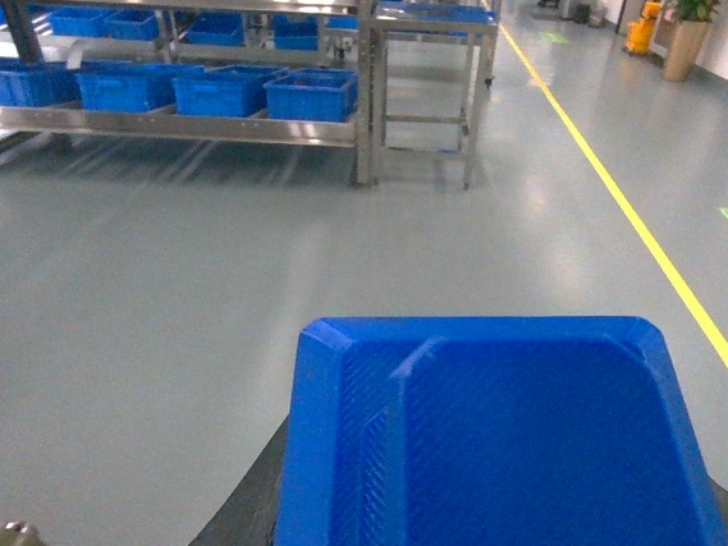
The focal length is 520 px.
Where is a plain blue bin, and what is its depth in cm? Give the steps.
Location: (462, 446)
Opposite edges: (287, 447), (697, 447)
Apparent size = 697 - 287 = 410 px
True size ≈ 5.1 cm
Depth = focal length × true size / apparent size = 520 × 5.1 / 410 = 6.5 cm
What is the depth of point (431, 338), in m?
0.066
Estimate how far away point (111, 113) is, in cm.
226.5
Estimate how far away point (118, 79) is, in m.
2.254
